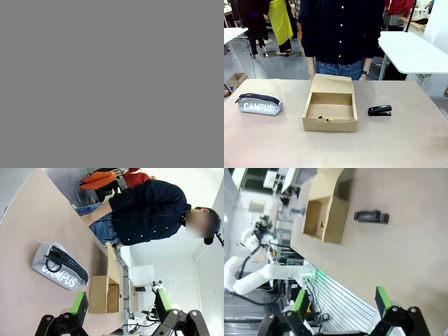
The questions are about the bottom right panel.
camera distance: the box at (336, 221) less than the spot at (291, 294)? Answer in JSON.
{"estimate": true}

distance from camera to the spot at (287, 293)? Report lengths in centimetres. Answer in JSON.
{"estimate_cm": 245.6}

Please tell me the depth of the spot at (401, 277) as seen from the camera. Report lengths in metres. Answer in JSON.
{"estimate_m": 0.307}

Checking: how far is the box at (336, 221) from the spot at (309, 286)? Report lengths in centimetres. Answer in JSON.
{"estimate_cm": 66.3}

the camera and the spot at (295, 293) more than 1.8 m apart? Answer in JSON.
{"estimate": true}

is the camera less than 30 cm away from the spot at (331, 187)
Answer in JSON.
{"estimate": false}

